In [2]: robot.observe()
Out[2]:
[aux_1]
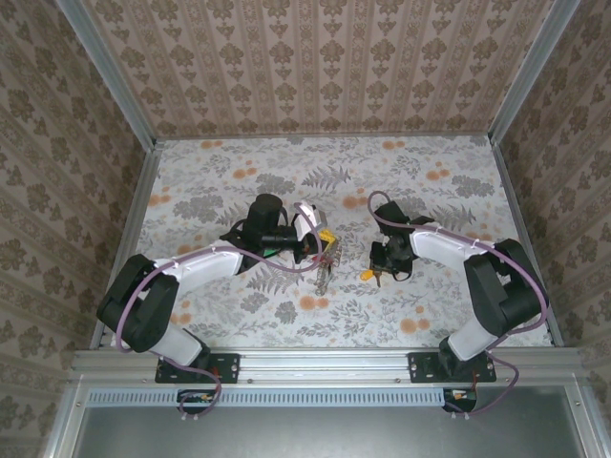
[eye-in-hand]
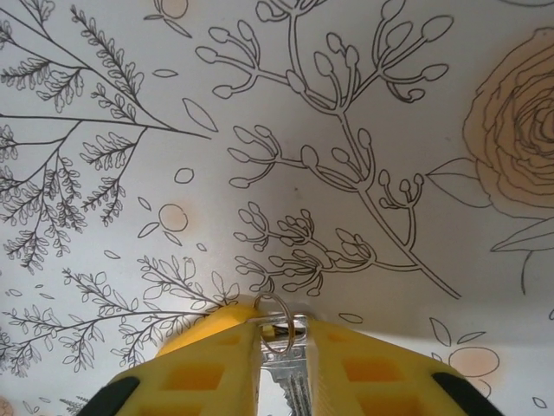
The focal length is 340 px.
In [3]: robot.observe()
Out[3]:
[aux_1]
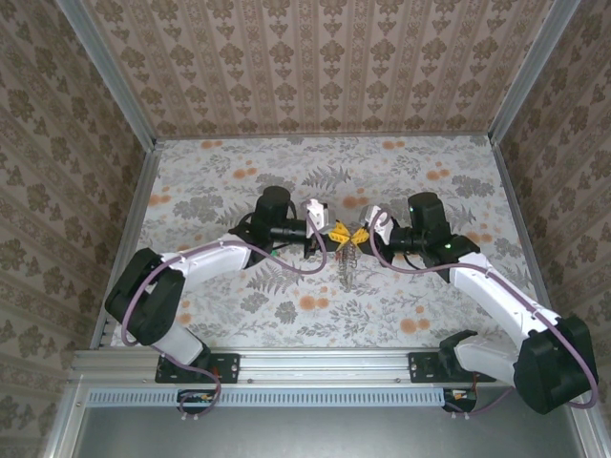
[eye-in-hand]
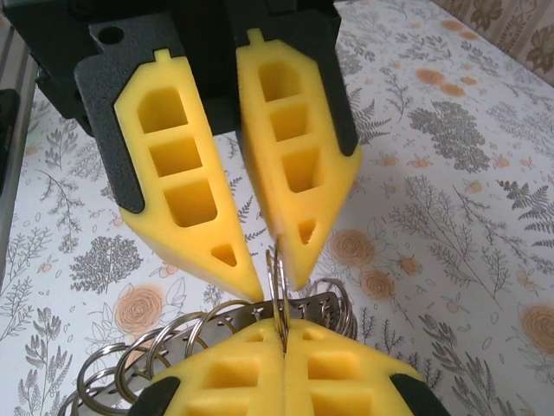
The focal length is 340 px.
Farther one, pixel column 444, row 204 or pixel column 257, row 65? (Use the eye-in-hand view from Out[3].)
pixel column 444, row 204

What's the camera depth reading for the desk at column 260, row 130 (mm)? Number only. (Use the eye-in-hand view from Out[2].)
84

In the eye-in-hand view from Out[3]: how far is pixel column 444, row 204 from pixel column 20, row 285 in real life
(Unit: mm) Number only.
410

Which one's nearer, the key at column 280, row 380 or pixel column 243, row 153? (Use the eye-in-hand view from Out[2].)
pixel column 243, row 153

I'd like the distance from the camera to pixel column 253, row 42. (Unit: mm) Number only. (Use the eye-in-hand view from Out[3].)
88

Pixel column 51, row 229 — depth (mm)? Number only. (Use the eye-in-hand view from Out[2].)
110

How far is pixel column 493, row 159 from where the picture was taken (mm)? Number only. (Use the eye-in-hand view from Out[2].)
74

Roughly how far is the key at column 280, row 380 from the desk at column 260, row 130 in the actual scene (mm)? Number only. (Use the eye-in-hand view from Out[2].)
82

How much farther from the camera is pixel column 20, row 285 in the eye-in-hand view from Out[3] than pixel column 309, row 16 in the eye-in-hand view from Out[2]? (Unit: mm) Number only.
221

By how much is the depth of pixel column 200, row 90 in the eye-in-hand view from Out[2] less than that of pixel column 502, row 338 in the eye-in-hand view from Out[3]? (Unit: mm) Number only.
186

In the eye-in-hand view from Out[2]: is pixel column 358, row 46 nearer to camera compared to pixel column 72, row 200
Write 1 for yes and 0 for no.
1

